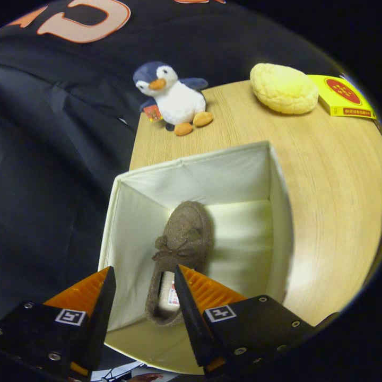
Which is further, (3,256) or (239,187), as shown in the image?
(3,256)

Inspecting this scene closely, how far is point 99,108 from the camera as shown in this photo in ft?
2.047

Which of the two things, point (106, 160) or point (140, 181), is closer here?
point (140, 181)

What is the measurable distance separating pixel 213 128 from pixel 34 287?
2.771 feet

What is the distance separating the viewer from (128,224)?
0.703 ft

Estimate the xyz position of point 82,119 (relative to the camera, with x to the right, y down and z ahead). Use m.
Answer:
(-0.441, -0.370, 0.590)

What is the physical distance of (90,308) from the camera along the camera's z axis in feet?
0.201

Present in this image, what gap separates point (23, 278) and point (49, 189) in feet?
1.386

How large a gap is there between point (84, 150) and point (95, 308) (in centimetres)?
77.5

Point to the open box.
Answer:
[278, 201]

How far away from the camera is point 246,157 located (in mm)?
162

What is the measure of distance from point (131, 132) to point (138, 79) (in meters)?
0.547

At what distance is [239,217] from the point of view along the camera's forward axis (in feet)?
0.940

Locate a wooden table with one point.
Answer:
[329,175]

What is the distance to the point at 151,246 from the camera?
259 millimetres

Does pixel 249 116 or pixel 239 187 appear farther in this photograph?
pixel 249 116

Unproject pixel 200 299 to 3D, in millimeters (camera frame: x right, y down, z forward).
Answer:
(11, 75, 88)

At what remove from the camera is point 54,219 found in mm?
506

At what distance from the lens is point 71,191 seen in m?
0.598
